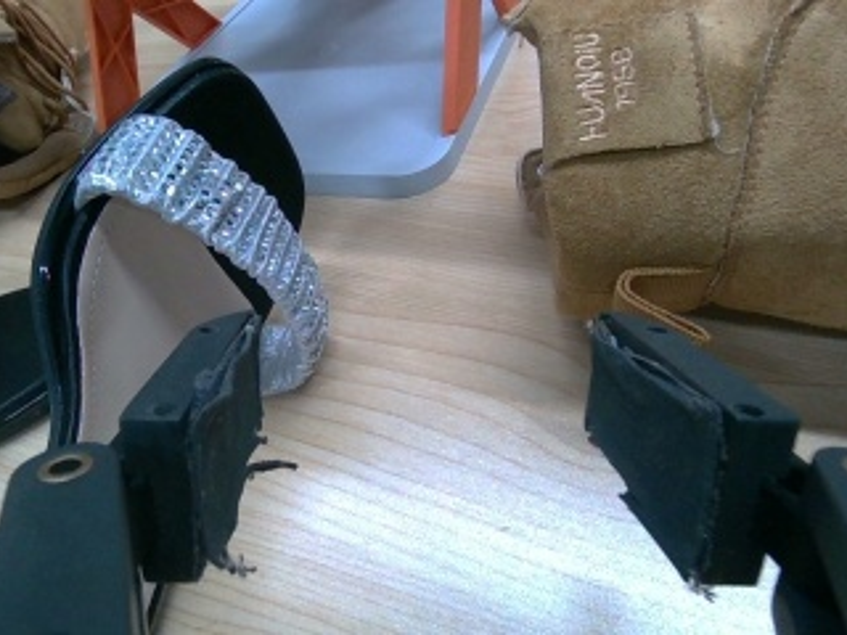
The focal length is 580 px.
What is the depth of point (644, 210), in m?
0.134
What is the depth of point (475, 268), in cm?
22.6
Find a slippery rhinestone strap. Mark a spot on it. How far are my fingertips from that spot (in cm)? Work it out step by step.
Where the fingertips would meet: pixel (419, 349), depth ≈ 11.2 cm
Slippery rhinestone strap: pixel (154, 165), depth ≈ 15.6 cm
Ahead = object depth - fingertip depth = 15.6 - 11.2 = 4.4 cm
Right of the fingertips ≈ -6.8 cm
Down from the fingertips ≈ -4.8 cm
Distance = √(ahead² + right² + down²) = √(4.4² + (-6.8)² + (-4.8)²) = 9.4 cm
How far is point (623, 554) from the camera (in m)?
0.149
